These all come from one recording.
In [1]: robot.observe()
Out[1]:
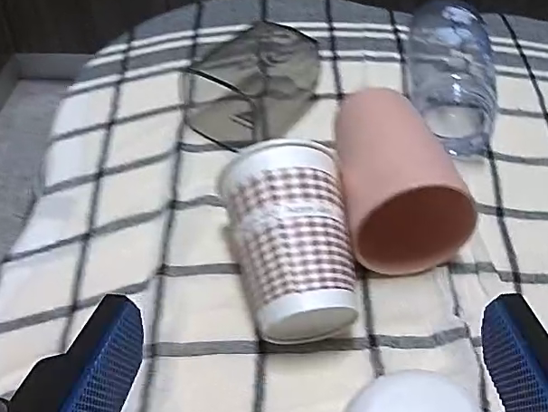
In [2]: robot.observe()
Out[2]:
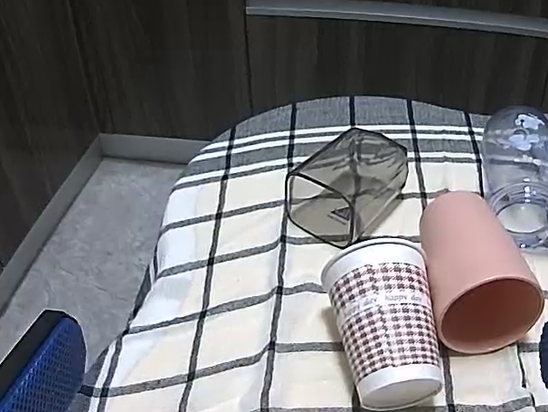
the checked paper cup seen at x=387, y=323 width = 59 mm
